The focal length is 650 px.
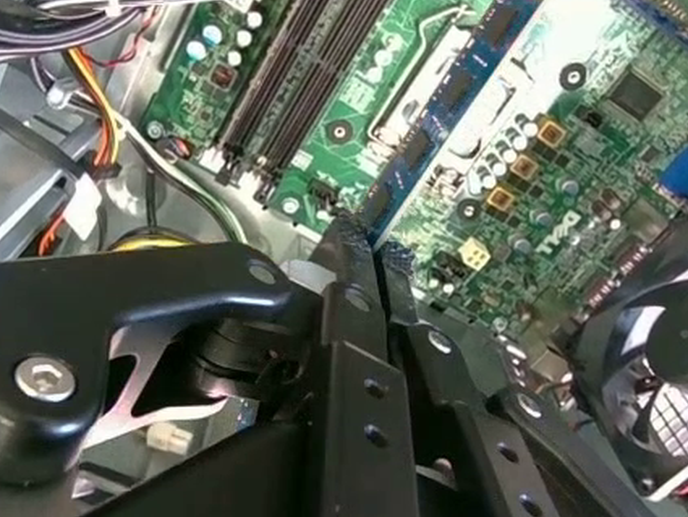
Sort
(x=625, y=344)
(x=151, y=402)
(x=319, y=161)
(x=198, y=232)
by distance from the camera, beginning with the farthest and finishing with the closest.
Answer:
(x=198, y=232) → (x=319, y=161) → (x=625, y=344) → (x=151, y=402)

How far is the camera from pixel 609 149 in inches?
12.19

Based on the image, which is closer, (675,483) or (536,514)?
(536,514)

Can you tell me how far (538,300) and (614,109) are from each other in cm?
10.2

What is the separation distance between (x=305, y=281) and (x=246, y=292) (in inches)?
1.13

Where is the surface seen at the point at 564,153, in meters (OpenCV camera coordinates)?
(0.102, -0.049, 0.309)

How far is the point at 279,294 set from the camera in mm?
111

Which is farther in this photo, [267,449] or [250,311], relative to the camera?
[250,311]

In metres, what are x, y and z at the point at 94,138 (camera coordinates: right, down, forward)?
(-0.105, -0.051, 0.270)

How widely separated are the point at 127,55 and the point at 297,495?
259 millimetres

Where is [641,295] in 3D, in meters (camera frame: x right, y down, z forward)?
(0.127, 0.016, 0.279)

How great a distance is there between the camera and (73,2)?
20.6cm

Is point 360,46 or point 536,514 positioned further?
point 360,46

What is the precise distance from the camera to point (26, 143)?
0.726ft

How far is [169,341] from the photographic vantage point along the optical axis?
0.318ft

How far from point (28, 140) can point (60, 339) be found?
0.17 m

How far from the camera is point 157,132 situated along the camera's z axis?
0.29 metres

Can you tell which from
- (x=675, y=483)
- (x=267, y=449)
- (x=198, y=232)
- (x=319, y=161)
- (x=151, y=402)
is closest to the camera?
(x=267, y=449)

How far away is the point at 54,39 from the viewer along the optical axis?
21.2 cm

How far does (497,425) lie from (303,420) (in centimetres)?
3.1

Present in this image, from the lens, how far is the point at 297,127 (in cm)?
29.5

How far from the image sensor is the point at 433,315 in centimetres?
34.9

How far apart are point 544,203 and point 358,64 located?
0.11m
